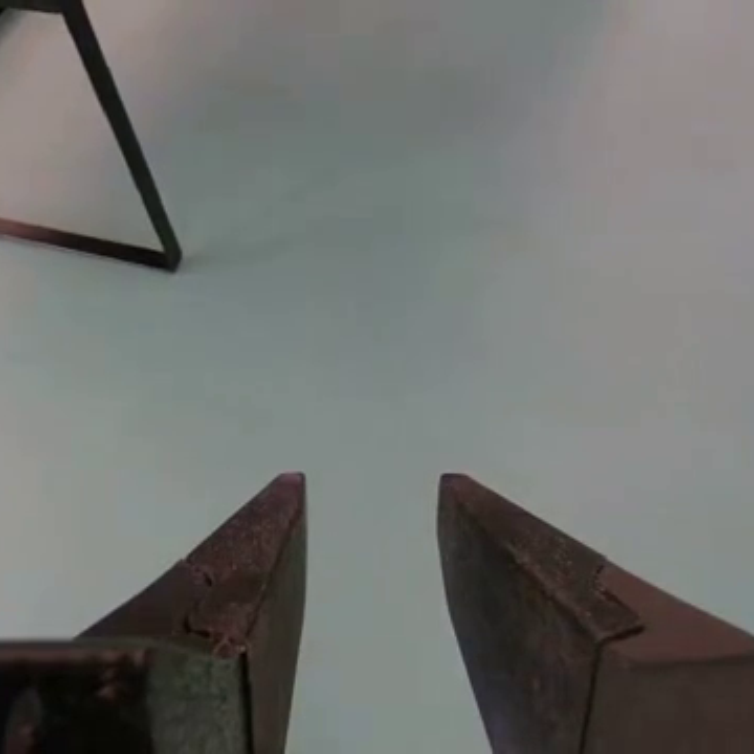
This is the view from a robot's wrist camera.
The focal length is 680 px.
Query: How far away is the black bracket at pixel (130, 147) from the hand's fingertips?
Result: 208 millimetres.
